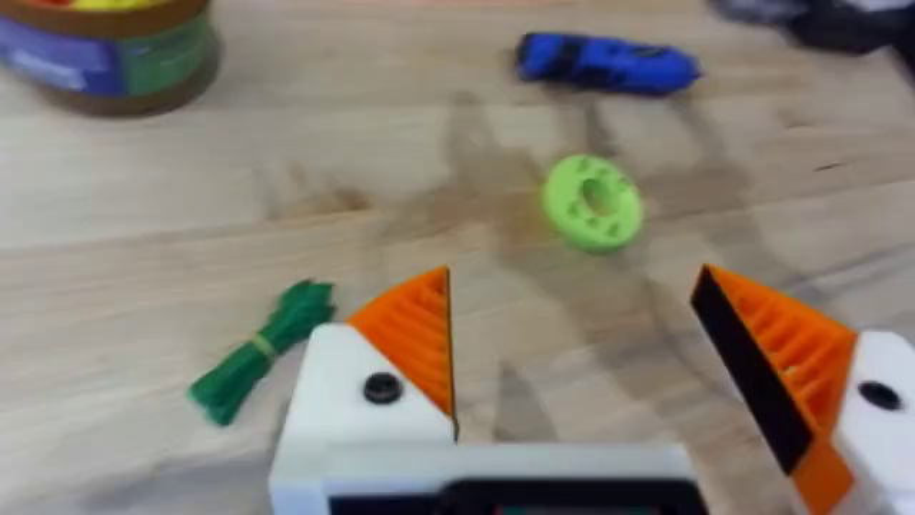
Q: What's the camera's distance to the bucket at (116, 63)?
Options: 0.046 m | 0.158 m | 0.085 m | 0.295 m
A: 0.295 m
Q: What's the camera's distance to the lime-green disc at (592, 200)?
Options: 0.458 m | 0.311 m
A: 0.458 m
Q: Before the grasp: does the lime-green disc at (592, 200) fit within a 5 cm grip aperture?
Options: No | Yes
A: No
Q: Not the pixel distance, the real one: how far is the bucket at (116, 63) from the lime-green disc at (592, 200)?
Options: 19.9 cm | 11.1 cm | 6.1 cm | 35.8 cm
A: 35.8 cm
